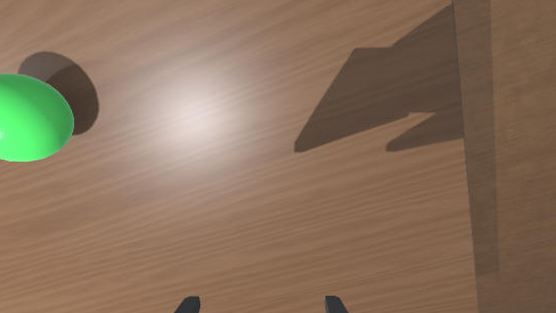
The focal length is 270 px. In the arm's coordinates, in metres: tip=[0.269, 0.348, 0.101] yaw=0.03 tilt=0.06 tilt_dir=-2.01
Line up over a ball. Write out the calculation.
Ball: pixel (14, 117)
Where the gripper would land: (273, 178)
Offset right in the image ~ -0.145 m
Offset up in the image ~ 0.069 m
Image right, in the arm's axes = (cos(yaw), sin(yaw)) = (cos(0.03), sin(0.03)) = (1.000, 0.030)
Image up, in the arm's axes = (-sin(yaw), cos(yaw)) = (-0.030, 1.000)
Move = offset right * image right + offset up * image up = -0.145 * (1.000, 0.030) + 0.069 * (-0.030, 1.000) = (-0.147, 0.065) m
Goal = tip + move = (0.269, 0.348) + (-0.147, 0.065) = (0.122, 0.413) m
Length of the move = sqrt((-0.147)**2 + 0.065**2) = 0.161 m
Already lined up (within 0.02 m)? 0.161 >= 0.02, so no
